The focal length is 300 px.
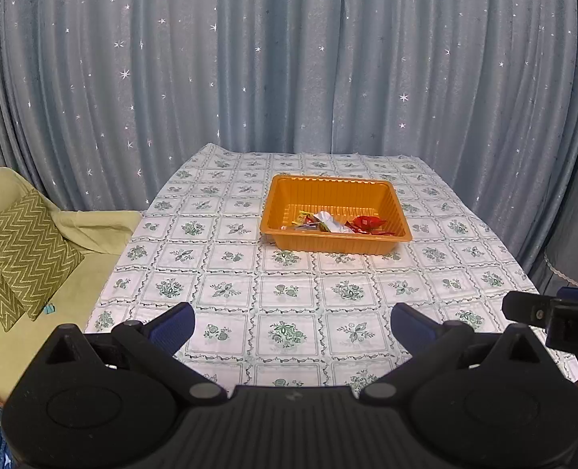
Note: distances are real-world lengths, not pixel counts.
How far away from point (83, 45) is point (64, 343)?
1.201 m

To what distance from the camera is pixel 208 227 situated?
2.040 feet

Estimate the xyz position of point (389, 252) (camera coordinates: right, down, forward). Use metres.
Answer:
(0.197, 0.035, 0.564)

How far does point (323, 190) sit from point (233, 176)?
0.284 meters

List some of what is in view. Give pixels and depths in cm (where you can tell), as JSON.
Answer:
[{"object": "orange tray", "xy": [335, 215]}, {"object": "desk", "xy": [284, 291], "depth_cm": 48.5}]

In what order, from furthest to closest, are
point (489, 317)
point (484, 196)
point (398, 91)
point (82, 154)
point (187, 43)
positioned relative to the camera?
point (484, 196), point (82, 154), point (398, 91), point (187, 43), point (489, 317)

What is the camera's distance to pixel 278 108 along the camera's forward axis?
97.0 centimetres

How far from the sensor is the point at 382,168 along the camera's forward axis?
893 mm

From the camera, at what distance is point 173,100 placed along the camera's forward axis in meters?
0.900

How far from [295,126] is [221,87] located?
0.936 feet

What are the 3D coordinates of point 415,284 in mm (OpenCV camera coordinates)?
(224, 89, 492)

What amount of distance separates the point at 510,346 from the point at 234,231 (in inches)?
22.74

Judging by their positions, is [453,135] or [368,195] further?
[453,135]

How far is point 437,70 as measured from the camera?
85.8 centimetres

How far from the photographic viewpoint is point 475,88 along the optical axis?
0.882 meters

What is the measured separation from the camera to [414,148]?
99.2 centimetres

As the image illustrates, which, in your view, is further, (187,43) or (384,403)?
(187,43)

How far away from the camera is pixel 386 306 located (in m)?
0.453
